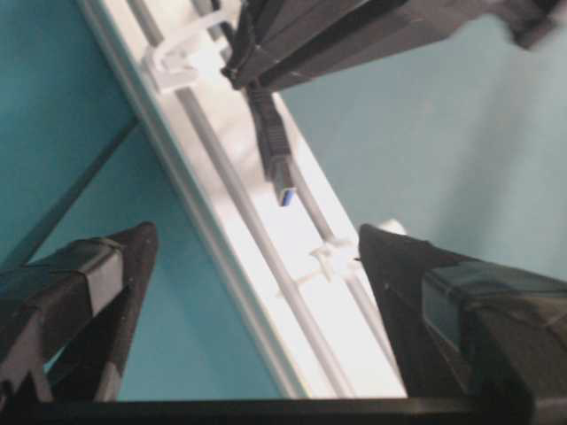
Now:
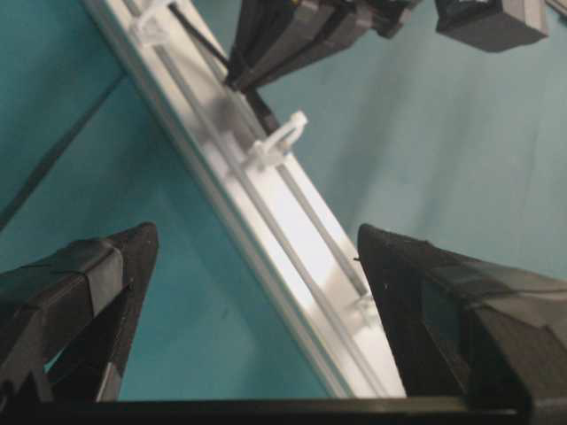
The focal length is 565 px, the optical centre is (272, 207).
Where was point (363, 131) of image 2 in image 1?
[464, 200]
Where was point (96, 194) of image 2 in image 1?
hidden
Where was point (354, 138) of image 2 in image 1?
[452, 211]
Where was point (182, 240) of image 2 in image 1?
[204, 385]
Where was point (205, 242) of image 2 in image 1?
[237, 386]
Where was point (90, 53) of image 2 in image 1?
[87, 89]
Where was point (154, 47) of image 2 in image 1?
[177, 91]
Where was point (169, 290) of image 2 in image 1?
out of view
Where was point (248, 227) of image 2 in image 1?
[302, 382]
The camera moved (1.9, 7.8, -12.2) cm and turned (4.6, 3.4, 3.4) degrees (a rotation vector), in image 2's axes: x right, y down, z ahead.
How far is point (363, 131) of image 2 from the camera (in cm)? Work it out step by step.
Same point in image 1: (464, 200)
Lens distortion: small
Corrected for the turn = (464, 200) rotated by (-4.6, -3.4, -3.4) degrees = (428, 235)
Disparity in y = 235 - 131 = 104 px
Pixels from centre = 235 - 207 = 28 px
Depth = (focal length * move down - pixels from centre * move ahead) / disparity = (565 * 7.8 - 28 * (-12.2)) / 104 = (4407 - (-341.6)) / 104 = 4748.6 / 104 = 45.7 cm
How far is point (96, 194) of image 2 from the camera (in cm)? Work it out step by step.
Same point in image 1: hidden, so can't triangulate
Depth ~ 34.8 cm
